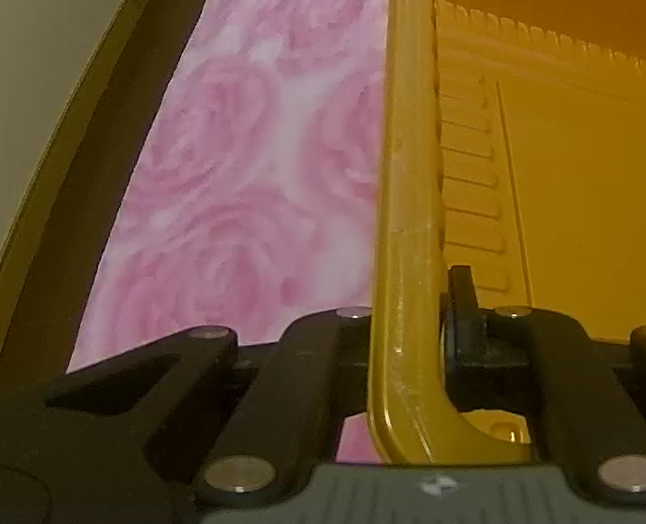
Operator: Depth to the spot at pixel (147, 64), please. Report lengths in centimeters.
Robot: ~165.9 cm.
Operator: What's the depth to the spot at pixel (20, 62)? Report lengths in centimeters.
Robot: ~135.9 cm.
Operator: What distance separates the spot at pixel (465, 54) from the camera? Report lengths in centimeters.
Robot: ~26.3 cm.
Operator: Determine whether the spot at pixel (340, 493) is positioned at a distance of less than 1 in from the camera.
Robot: No.
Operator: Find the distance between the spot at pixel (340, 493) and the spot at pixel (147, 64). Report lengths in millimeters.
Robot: ~1740 mm.
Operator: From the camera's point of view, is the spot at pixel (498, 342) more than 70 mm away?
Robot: Yes.
